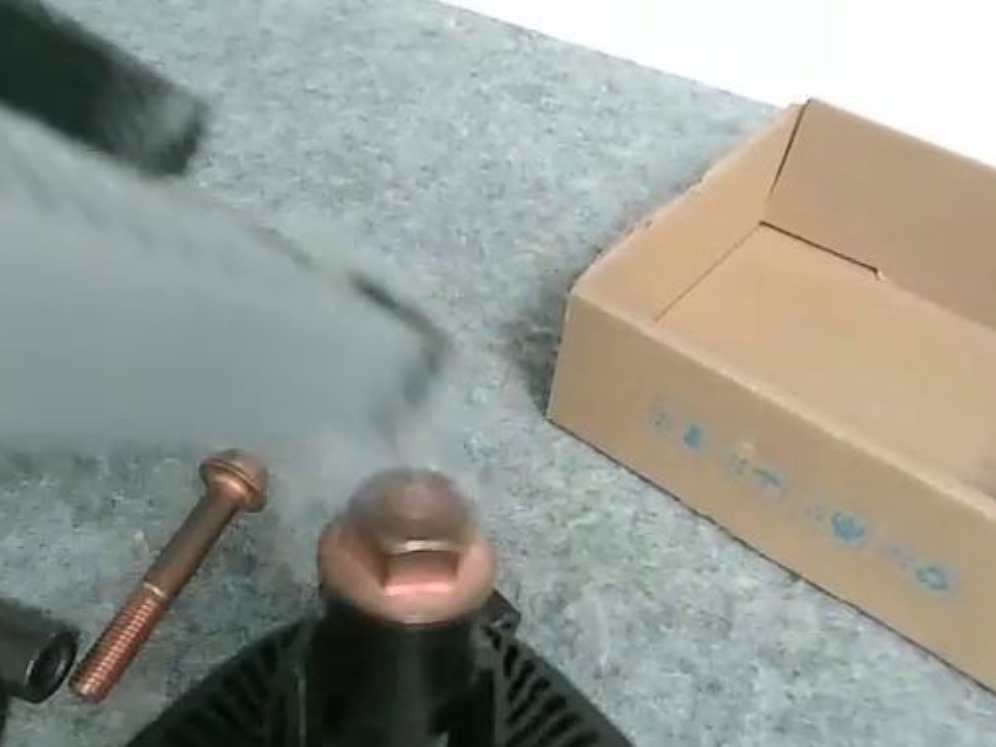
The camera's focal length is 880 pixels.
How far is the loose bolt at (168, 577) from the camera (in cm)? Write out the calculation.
Actual size ≈ 7.6 cm
Edges: (88, 699), (251, 455)
Apparent size = √((251 − 88)² + (699 − 455)²) = 293 px
Depth = focal length × actual size ÷ apparent size = 880 × 7.6 ÷ 293 = 22.8 cm
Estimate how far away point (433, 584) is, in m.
0.099
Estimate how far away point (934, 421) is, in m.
0.288
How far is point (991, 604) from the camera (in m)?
0.208
